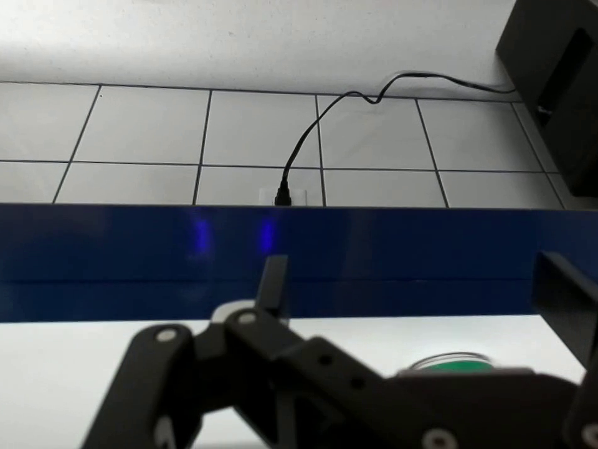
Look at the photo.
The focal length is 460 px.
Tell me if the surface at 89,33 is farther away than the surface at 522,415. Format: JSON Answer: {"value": true}
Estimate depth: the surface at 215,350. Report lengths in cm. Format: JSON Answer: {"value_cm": 11.4}
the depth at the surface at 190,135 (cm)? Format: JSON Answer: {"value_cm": 79.3}
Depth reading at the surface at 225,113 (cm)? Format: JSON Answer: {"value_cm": 83.8}
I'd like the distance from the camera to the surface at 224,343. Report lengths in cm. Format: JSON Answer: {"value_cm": 11.4}
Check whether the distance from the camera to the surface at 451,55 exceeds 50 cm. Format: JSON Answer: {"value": true}
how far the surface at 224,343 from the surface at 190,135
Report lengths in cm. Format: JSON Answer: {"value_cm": 72.2}
